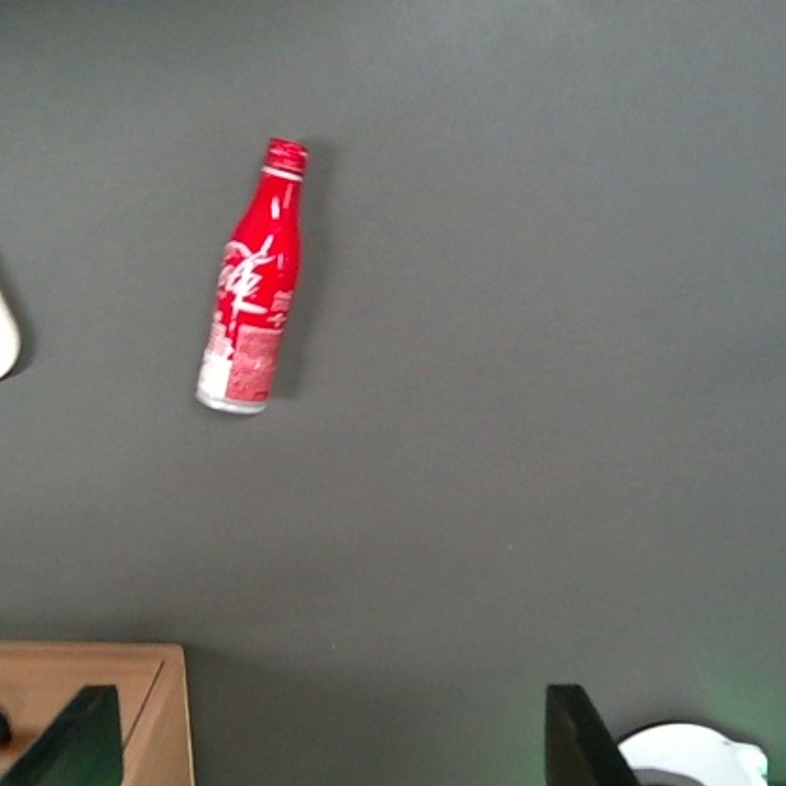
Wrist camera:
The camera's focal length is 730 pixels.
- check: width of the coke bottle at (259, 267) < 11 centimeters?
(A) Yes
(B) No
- (A) Yes
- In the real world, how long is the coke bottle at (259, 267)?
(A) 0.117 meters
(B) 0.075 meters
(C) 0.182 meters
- (C) 0.182 meters
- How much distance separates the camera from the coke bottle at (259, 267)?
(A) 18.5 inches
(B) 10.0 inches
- (A) 18.5 inches
